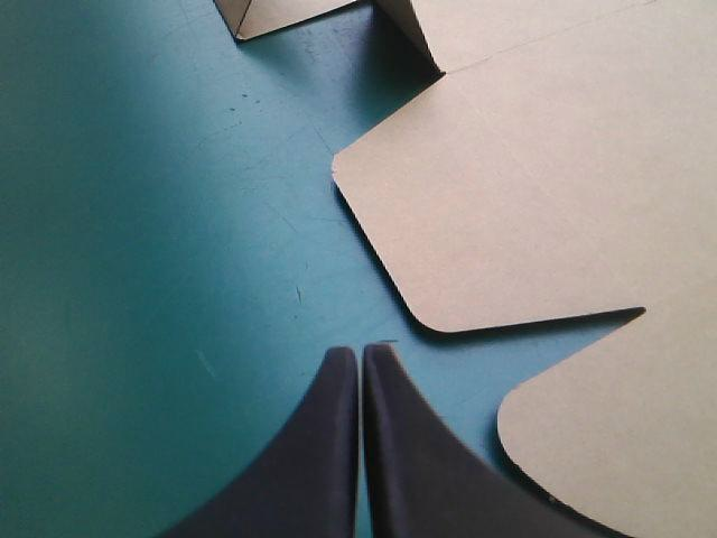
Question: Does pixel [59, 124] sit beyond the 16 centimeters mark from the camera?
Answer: yes

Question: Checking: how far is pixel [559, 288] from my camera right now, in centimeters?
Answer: 27.8 centimeters

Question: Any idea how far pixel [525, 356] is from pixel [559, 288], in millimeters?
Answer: 42 millimeters

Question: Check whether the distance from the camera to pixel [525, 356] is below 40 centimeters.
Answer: yes

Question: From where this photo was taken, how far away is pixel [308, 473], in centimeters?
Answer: 7.2 centimeters

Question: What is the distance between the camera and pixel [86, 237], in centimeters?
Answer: 30.5 centimeters

